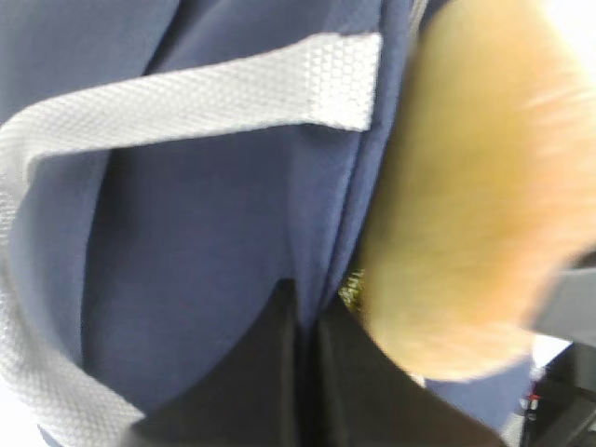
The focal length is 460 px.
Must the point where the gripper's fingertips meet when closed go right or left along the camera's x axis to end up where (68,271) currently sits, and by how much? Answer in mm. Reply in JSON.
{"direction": "left", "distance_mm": 70}

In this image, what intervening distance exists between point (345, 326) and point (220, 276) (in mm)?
51

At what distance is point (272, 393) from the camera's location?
6.7 cm

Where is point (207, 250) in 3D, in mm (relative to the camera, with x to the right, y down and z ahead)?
(-26, 12, 132)

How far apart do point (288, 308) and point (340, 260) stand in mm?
17

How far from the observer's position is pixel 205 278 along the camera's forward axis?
132mm

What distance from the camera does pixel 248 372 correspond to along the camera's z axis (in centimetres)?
7.5

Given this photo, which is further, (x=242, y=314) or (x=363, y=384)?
(x=242, y=314)

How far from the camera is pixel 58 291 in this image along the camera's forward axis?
0.445 feet

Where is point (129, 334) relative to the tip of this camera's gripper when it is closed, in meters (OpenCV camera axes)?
(-0.052, 0.002, 0.016)

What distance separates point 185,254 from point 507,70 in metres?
0.10

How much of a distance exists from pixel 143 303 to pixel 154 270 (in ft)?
0.03

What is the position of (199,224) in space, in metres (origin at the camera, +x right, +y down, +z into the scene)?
(-0.028, 0.005, 0.131)

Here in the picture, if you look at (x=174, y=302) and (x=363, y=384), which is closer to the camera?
(x=363, y=384)

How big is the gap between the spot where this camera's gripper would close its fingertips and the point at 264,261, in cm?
2.6

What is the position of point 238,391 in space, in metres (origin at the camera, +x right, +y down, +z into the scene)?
(-0.009, 0.027, 0.068)

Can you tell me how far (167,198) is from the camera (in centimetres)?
13.1

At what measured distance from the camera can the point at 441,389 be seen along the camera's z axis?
0.18m

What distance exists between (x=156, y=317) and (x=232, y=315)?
0.02 metres

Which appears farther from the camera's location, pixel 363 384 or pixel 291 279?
pixel 291 279

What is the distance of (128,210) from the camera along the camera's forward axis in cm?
13.3

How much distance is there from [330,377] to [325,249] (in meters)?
0.04

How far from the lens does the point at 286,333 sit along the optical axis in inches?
3.48

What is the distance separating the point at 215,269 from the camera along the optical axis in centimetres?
13.2
